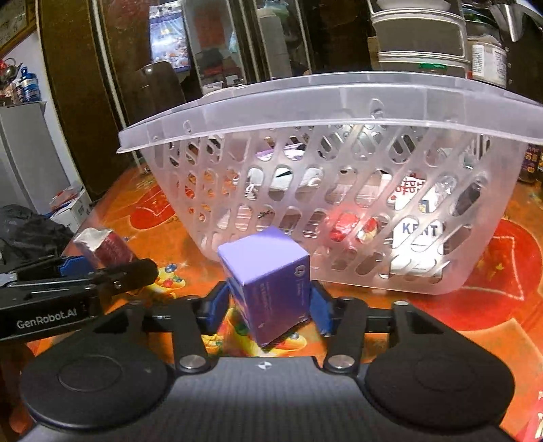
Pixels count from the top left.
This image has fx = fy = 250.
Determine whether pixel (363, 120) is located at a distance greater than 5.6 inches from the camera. No
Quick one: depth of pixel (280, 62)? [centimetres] 156.2
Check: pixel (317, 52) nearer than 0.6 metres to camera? No
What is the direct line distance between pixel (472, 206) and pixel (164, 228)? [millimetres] 313
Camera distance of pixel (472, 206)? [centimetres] 9.7
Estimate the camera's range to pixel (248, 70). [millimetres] 1014
